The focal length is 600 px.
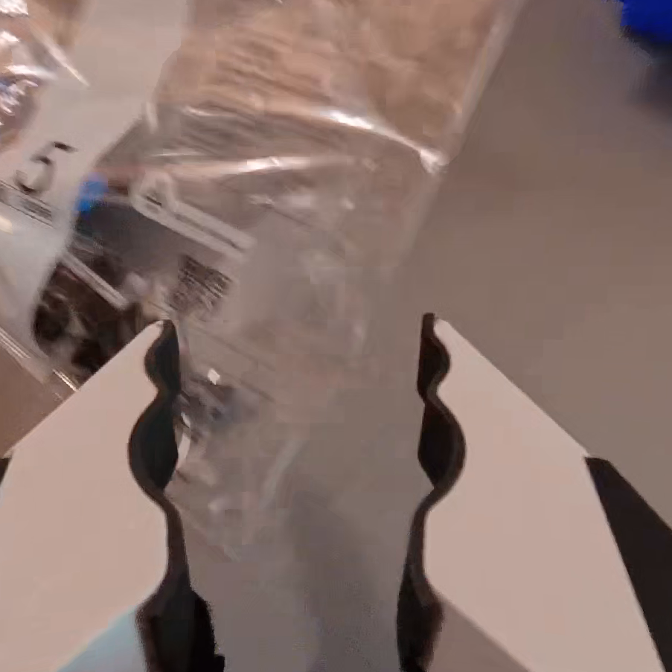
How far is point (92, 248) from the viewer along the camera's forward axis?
0.637 feet

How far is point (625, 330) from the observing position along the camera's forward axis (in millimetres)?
189

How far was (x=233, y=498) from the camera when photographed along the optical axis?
0.597 ft

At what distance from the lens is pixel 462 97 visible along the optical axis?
0.745 ft

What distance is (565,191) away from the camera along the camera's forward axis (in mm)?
208

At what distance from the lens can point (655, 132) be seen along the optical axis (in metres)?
0.212

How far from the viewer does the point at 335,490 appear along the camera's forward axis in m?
0.180
